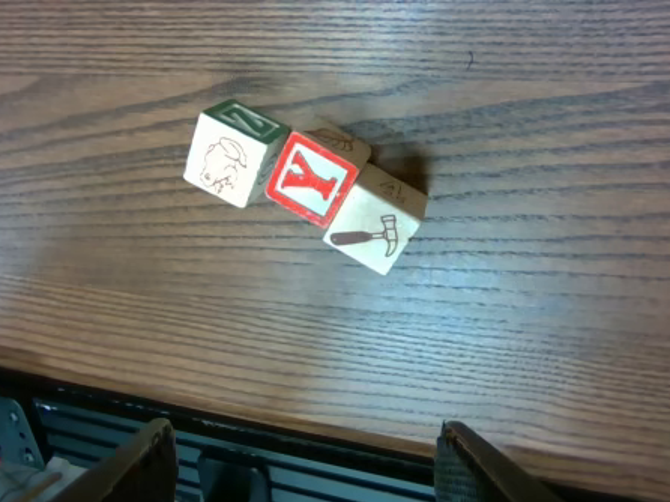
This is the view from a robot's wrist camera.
> How far are the fingers' ends from the hammer block at x=379, y=217?
(A) 9.7 in
(B) 4.4 in
(B) 4.4 in
